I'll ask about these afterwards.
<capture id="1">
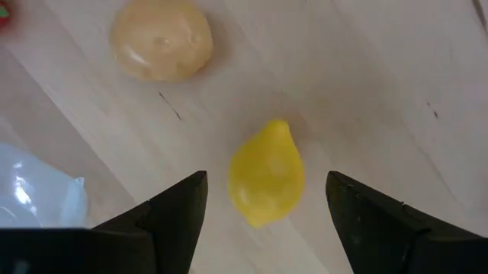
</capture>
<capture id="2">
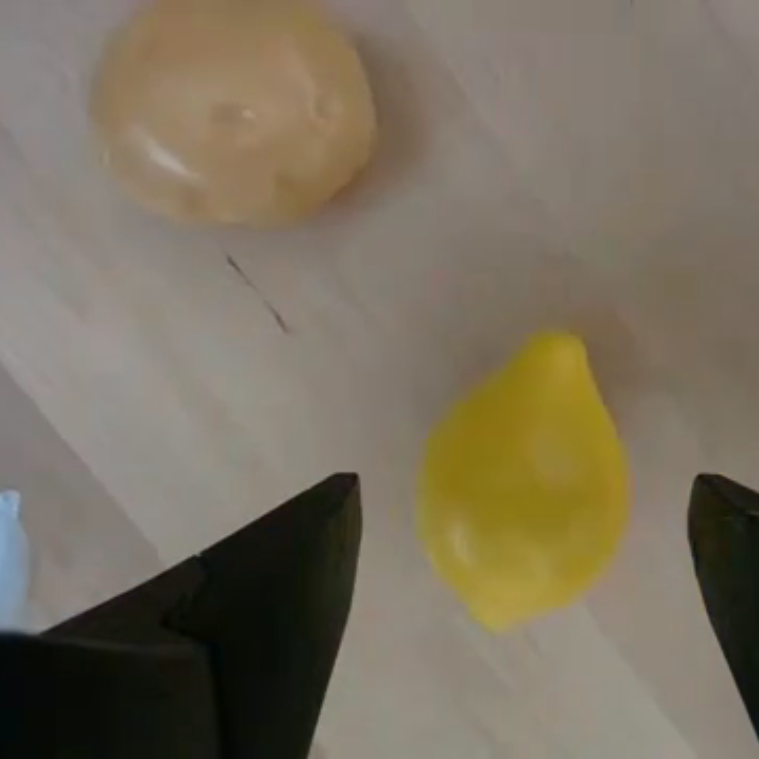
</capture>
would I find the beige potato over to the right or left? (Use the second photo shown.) left
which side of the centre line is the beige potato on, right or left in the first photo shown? left
